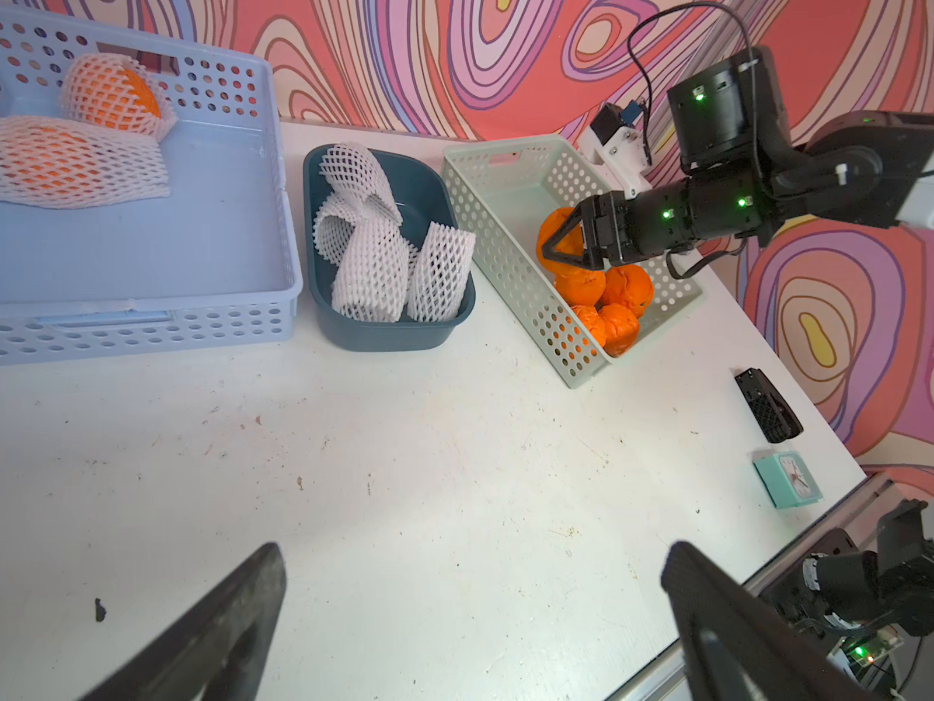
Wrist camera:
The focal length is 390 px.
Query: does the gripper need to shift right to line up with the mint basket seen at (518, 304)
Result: yes
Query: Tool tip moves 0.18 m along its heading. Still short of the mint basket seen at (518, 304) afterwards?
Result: yes
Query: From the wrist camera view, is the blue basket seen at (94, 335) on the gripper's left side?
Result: yes
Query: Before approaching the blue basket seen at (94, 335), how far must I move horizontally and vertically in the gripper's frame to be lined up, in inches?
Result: The in-plane displacement from the gripper axis to the blue basket seen at (94, 335) amounts to 11.2 in to the left and 1.5 in down.
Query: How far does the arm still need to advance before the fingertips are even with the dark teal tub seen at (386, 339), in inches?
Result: That'd be 10.9 in.
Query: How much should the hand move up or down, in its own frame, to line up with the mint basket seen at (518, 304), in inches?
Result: The up/down move of the end effector in its own frame that lines it up with the mint basket seen at (518, 304) is 3.6 in down.
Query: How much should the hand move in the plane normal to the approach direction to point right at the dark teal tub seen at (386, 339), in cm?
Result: The gripper should go 8.5 cm to the left and 7.9 cm down.
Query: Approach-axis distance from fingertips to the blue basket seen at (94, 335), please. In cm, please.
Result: 20.3 cm or so.
